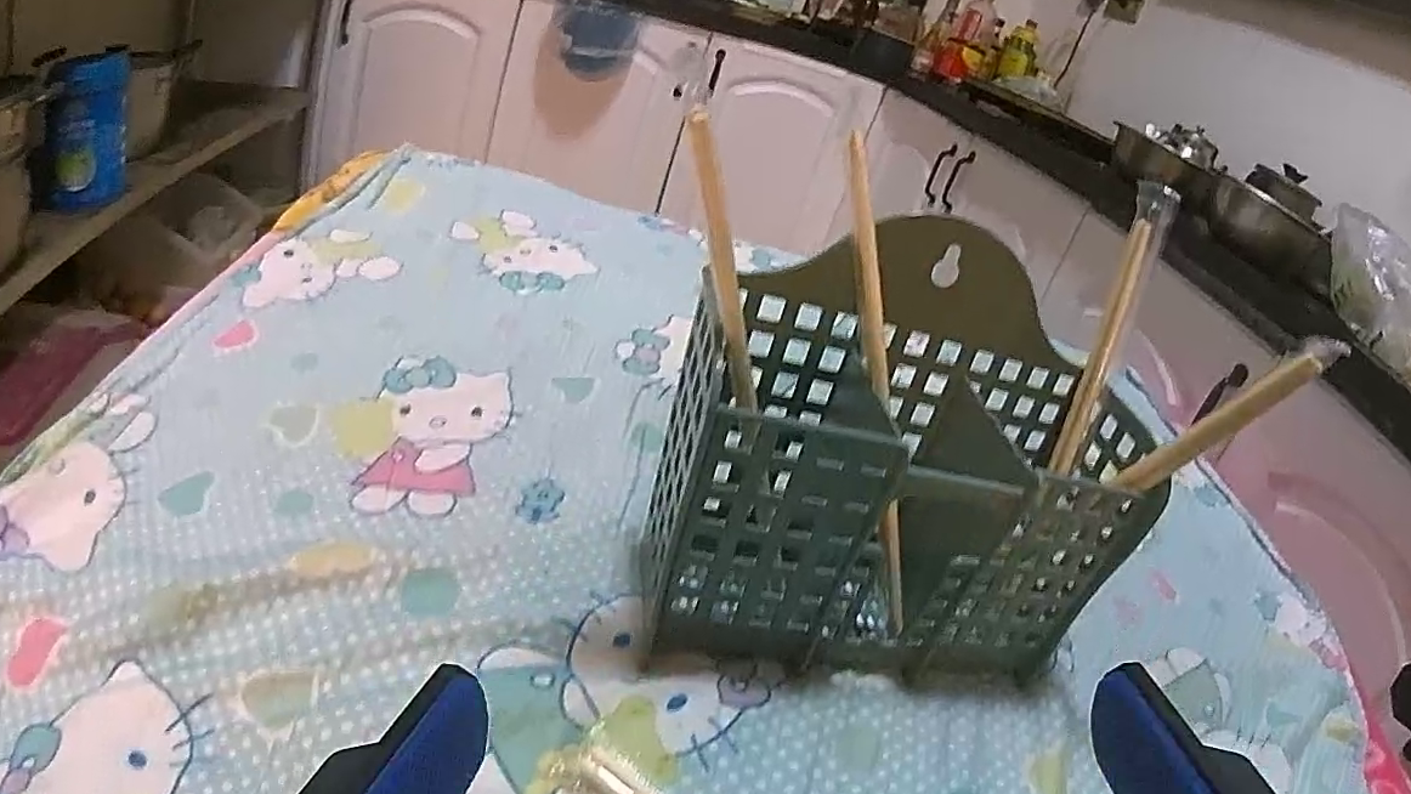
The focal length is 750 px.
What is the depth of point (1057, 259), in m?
0.949
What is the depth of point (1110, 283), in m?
0.846
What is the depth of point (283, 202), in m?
1.218
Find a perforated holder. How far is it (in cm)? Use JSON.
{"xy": [761, 549], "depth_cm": 24.0}
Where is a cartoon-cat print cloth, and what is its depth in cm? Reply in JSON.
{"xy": [384, 457], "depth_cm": 28.8}
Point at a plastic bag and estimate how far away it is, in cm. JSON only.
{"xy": [1389, 291], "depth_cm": 48.6}
